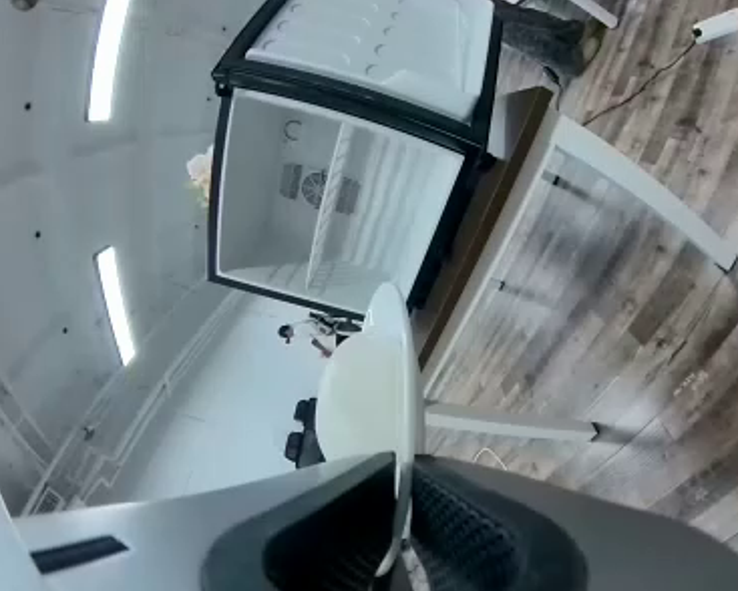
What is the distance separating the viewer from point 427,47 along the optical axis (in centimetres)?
46.4

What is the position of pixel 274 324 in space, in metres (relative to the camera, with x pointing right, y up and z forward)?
(-1.577, -0.475, 5.025)

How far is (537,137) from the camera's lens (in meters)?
0.403

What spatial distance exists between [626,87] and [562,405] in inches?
58.22

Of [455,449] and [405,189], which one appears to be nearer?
[405,189]

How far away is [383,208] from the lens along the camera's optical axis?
757mm

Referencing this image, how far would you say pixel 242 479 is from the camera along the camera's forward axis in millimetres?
3324

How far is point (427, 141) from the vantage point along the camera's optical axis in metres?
0.482

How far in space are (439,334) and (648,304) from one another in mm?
779

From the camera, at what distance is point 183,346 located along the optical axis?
4.201m

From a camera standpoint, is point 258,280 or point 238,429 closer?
point 258,280

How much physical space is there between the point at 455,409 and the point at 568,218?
111.9cm

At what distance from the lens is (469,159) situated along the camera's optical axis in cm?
48.9

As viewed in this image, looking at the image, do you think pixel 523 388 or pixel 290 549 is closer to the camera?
pixel 290 549

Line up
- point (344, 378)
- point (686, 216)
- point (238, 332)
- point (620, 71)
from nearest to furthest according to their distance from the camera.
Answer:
point (344, 378), point (686, 216), point (620, 71), point (238, 332)

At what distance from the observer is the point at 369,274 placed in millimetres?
819

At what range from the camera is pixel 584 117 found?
4.066 ft

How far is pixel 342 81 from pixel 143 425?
14.992ft

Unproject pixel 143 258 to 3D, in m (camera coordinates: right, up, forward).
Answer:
(-3.050, 0.519, 3.723)

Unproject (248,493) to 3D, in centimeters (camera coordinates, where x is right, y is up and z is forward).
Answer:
(-3.5, -5.4, 7.4)

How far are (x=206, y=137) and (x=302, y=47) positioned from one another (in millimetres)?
4653

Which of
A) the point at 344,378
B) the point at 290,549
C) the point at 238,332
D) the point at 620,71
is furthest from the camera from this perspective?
the point at 238,332

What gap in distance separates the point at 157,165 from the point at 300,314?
3.093m
